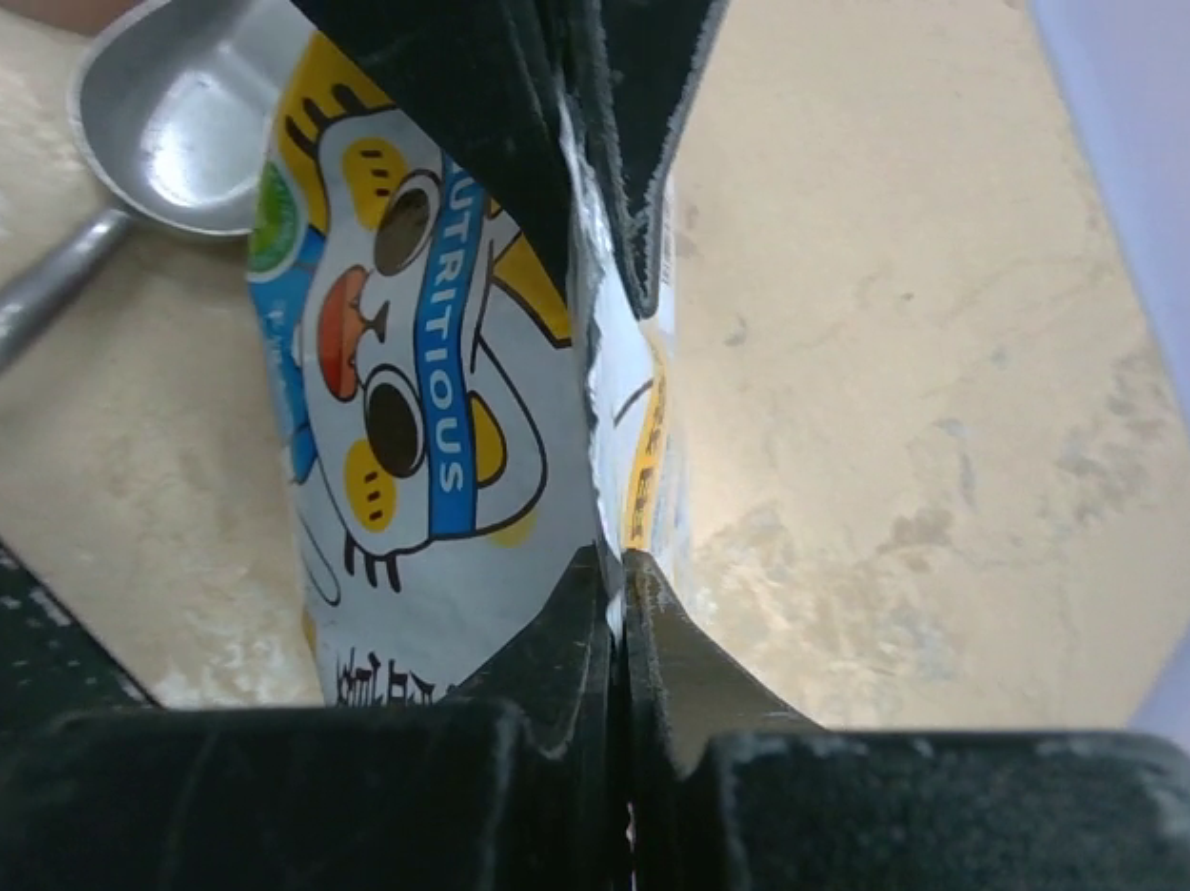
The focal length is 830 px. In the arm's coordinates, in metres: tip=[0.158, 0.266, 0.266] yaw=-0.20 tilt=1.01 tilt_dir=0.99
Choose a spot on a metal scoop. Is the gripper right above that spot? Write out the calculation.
Metal scoop: at (189, 65)
Going straight down, the gripper lands at: (331, 571)
Offset right in the picture: about -0.067 m
Offset up in the picture: about 0.204 m
Picture right, in the arm's axes = (cos(yaw), sin(yaw)) = (cos(-0.20), sin(-0.20)) = (0.980, -0.199)
Picture up, in the arm's axes = (-sin(yaw), cos(yaw)) = (0.199, 0.980)
Move = offset right * picture right + offset up * picture up = -0.067 * (0.980, -0.199) + 0.204 * (0.199, 0.980) = (-0.025, 0.213) m
Goal = tip + move = (0.158, 0.266) + (-0.025, 0.213) = (0.133, 0.479) m
Distance to move = sqrt((-0.025)^2 + 0.213^2) = 0.214 m
Lined up (within 0.02 m)? 0.214 >= 0.02, so no
